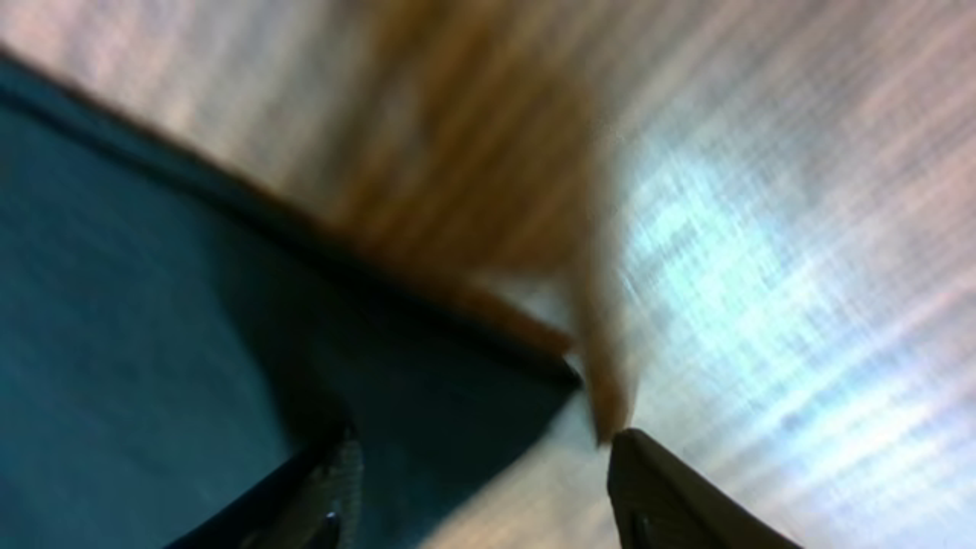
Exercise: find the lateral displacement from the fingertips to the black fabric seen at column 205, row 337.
2 in left

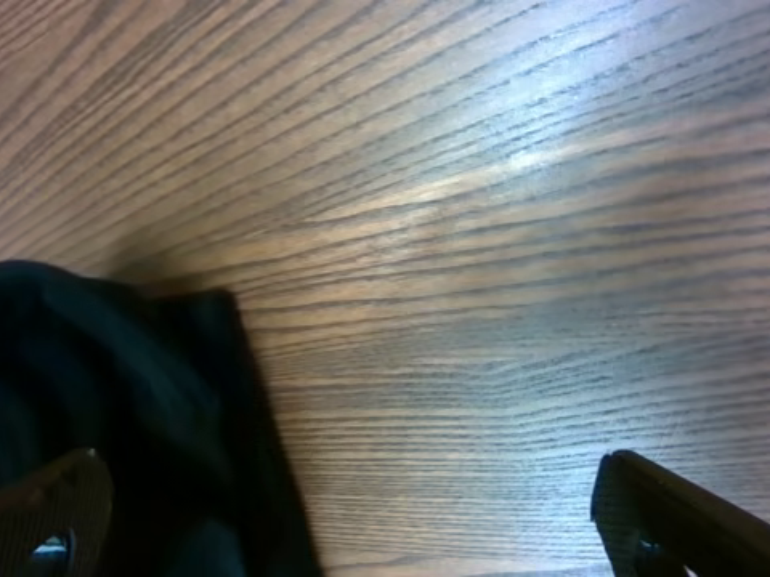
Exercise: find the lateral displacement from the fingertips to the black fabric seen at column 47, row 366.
5 in left

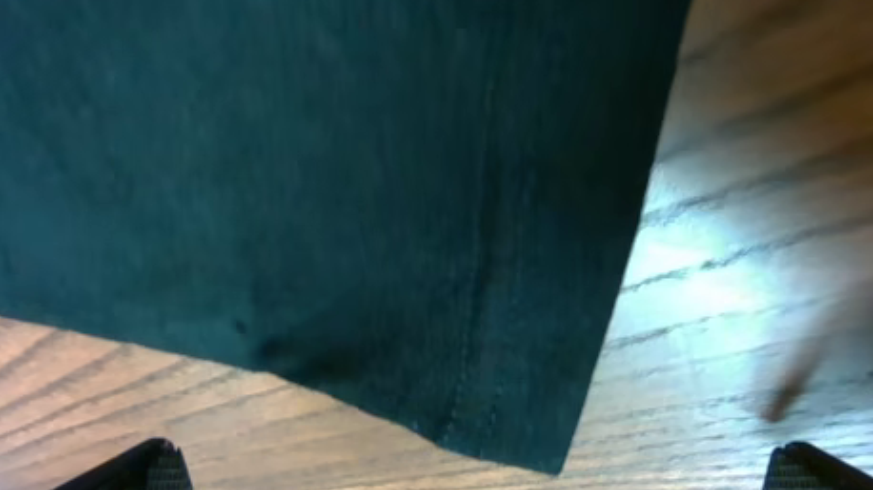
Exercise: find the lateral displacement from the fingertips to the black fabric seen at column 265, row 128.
1 in left

